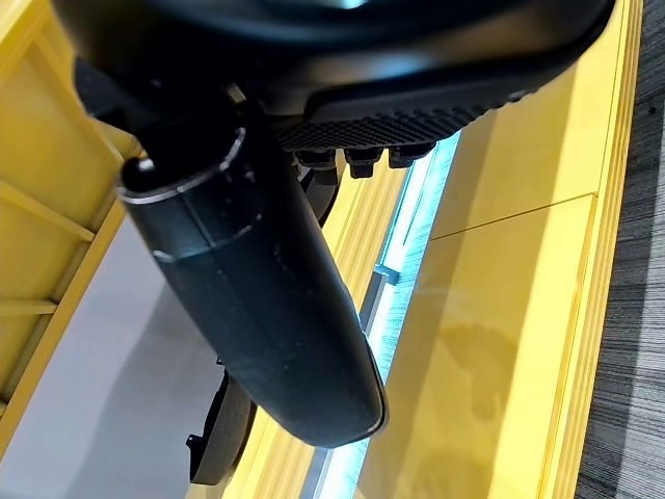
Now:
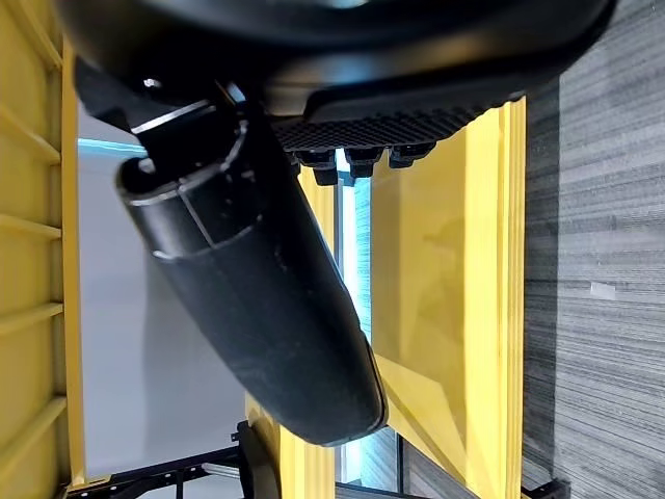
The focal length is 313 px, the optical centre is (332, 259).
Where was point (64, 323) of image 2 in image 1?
[48, 326]
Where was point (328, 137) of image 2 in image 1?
on the gripper
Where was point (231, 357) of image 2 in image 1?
on the gripper
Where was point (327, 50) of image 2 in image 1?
on the gripper
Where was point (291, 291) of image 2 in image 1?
on the gripper
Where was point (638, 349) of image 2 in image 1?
out of view
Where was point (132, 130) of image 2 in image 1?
on the gripper
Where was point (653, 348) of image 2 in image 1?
out of view
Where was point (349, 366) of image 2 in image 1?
on the gripper
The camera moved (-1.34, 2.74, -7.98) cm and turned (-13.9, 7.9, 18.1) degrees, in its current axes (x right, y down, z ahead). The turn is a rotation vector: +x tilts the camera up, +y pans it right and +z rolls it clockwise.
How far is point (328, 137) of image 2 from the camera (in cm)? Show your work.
In image 1: it moves with the camera, so can't triangulate
Depth by eye ≈ 7.7 cm
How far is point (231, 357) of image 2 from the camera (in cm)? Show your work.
In image 1: it moves with the camera, so can't triangulate
Depth by eye ≈ 6.8 cm
